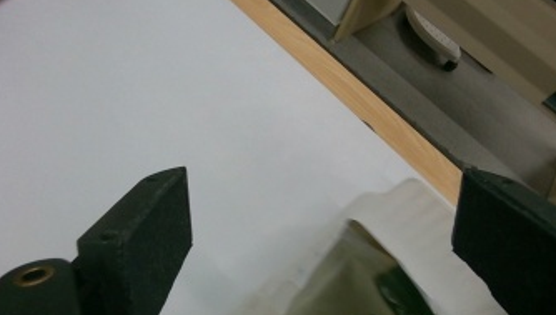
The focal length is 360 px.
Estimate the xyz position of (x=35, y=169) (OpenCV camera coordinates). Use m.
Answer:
(-0.201, 0.010, 0.306)

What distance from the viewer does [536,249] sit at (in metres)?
0.07

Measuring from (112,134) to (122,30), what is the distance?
150 mm

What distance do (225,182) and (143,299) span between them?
28.0cm

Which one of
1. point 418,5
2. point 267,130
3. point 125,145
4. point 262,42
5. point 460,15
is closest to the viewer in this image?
point 125,145

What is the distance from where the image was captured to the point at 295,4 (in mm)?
1641

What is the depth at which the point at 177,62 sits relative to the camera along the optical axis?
0.42 metres

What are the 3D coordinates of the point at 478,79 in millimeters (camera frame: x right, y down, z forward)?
(1029, -401, 1815)

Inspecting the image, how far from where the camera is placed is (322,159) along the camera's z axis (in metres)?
0.41

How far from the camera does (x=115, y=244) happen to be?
0.211 ft

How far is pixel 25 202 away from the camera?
288mm

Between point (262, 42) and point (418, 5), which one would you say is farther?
point (418, 5)

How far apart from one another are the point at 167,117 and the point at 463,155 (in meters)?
1.39

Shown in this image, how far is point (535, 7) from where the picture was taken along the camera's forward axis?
108.3cm

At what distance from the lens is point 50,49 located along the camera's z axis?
1.245 ft

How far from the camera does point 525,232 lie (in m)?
0.07

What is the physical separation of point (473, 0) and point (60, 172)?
1.33 meters

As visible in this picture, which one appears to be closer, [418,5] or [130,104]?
[130,104]

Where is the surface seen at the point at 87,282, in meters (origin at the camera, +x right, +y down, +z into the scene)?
(-0.034, 0.023, 0.066)

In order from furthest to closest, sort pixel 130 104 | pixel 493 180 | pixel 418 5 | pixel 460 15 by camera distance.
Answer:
pixel 418 5 → pixel 460 15 → pixel 130 104 → pixel 493 180

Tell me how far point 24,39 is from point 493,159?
163.0cm

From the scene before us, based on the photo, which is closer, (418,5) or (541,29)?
(541,29)

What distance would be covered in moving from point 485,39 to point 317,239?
121.7 centimetres
